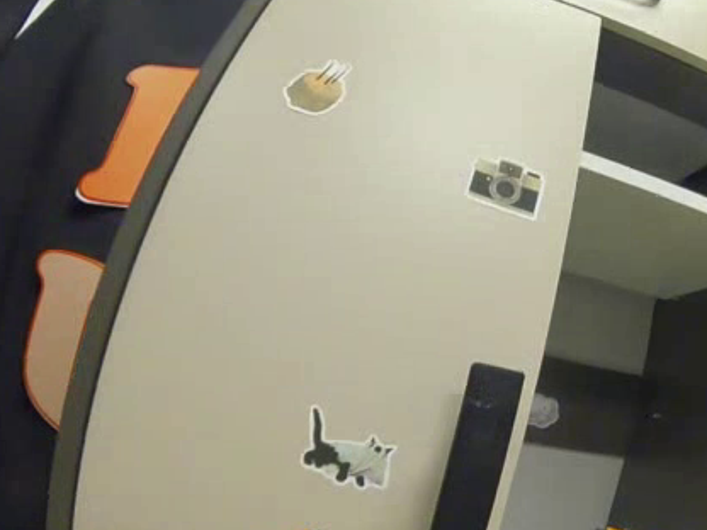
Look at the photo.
**Question:** 30in: is the point at (597,202) farther than that from the camera? Answer in JSON.
**Answer:** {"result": false}

**Question:** Which is the more distant of the point at (374,274) and the point at (665,481)? Answer in JSON.
**Answer:** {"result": "point at (665,481)"}

**Question:** How far is it from the point at (374,274) over to the point at (395,50)? Answer in inches. Answer in JSON.
**Answer:** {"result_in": 7.0}

**Question:** Where along the depth axis is the point at (111,155), counting from the camera? Answer in inches. Answer in JSON.
**Answer:** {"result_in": 33.4}

**Question:** I'd like the distance from the camera to the point at (610,36). Answer in inches. Answer in JSON.
**Answer:** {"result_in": 15.6}

**Question:** How far away does the point at (395,50) sit from the point where this was shot? Answer in inches. Answer in JSON.
**Answer:** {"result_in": 13.6}

**Question:** Let me know the depth of the point at (221,281). Answer in inches. Answer in JSON.
**Answer:** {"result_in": 11.7}

